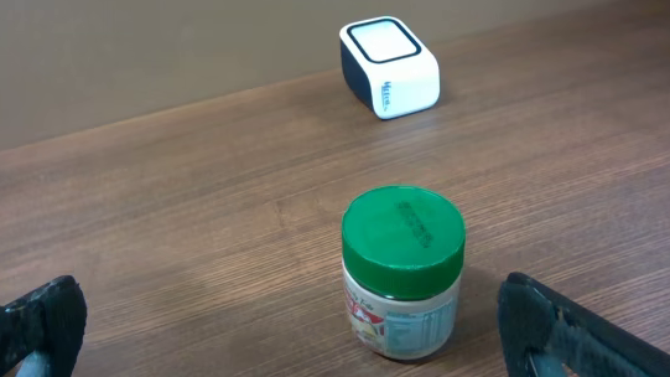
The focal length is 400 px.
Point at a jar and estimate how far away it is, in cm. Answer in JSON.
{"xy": [404, 228], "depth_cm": 21.2}
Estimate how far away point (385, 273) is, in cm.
19.6
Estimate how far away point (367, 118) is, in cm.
48.9
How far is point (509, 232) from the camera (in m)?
0.307
